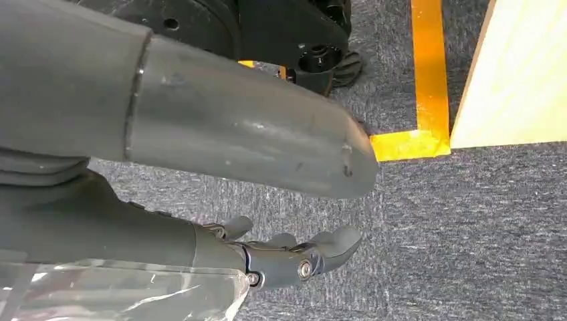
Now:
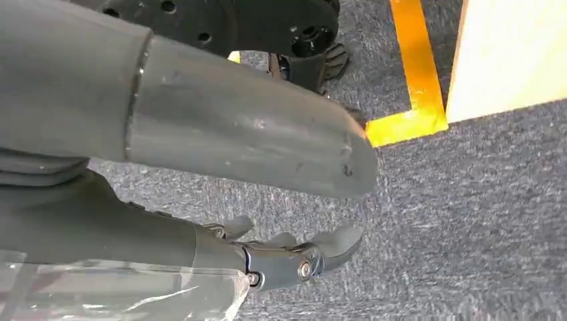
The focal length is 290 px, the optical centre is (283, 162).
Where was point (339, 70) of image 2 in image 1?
[350, 79]
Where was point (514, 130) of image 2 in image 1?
[516, 165]
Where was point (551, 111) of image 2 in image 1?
[556, 152]
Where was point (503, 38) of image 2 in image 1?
[514, 80]
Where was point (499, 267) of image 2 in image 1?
[479, 298]
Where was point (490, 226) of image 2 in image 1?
[477, 256]
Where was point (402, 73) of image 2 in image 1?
[412, 91]
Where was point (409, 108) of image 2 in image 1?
[415, 128]
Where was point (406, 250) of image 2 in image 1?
[391, 268]
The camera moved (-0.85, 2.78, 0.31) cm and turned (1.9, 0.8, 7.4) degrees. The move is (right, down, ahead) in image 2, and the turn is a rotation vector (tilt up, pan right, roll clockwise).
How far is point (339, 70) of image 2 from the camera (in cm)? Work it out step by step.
In image 1: (350, 79)
Lens distortion: small
Without the rotation = (350, 79) rotated by (-1.9, -0.8, -7.4) degrees = (335, 82)
Parallax in y = 82 - 70 = 12 px
Pixels from centre = 82 - 162 = -80 px
Depth = (focal length × move down - pixels from centre × move ahead) / parallax = (290 × 2.78 - (-80) × 0.31) / 12 = (806.2 - (-24.8)) / 12 = 831 / 12 = 69.2 cm
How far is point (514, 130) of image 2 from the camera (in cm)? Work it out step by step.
In image 1: (516, 165)
Lens distortion: small
Without the rotation = (516, 165) rotated by (-1.9, -0.8, -7.4) degrees = (508, 145)
Parallax in y = 145 - 130 = 15 px
Pixels from centre = 145 - 162 = -17 px
Depth = (focal length × move down - pixels from centre × move ahead) / parallax = (290 × 2.78 - (-17) × 0.31) / 15 = (806.2 - (-5.27)) / 15 = 811.47 / 15 = 54.1 cm
